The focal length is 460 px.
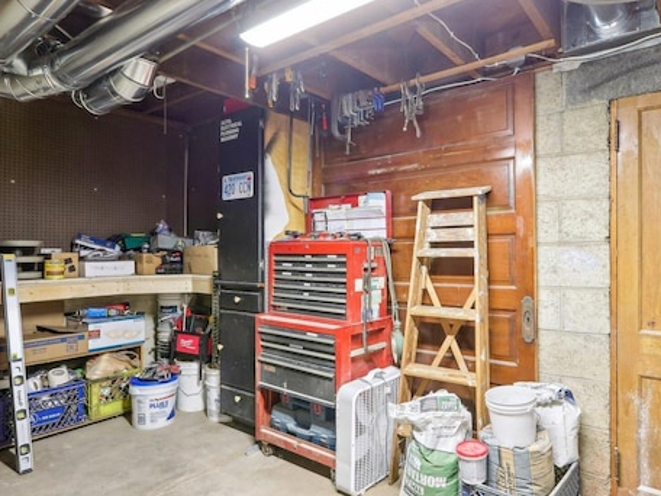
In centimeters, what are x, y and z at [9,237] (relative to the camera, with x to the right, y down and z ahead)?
(-243, -8, 374)

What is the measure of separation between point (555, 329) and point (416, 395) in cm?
91

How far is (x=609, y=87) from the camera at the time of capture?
218cm

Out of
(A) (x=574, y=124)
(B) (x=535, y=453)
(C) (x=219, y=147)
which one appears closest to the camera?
(B) (x=535, y=453)

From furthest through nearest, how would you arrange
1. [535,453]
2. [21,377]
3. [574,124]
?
[21,377] → [574,124] → [535,453]

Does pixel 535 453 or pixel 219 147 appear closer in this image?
pixel 535 453

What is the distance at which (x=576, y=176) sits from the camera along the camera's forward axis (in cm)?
228

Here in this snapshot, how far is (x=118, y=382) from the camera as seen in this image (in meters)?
3.76

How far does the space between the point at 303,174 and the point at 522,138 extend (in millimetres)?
1638

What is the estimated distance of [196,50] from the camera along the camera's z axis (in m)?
2.91

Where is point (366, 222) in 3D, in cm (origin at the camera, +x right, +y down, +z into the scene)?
(25, -17, 312)

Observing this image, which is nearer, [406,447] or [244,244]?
[406,447]

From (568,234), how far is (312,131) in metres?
2.01

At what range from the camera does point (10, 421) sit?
3124 mm

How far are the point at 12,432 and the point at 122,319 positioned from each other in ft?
3.34

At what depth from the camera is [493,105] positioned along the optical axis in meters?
2.59

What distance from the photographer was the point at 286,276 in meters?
3.01

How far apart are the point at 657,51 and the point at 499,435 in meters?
1.96

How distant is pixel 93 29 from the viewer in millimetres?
2138

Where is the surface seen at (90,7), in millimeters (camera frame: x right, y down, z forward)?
(-1117, -1128, 2268)

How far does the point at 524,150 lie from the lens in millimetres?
2449

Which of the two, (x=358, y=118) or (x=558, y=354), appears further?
(x=358, y=118)

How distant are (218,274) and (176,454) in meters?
1.24
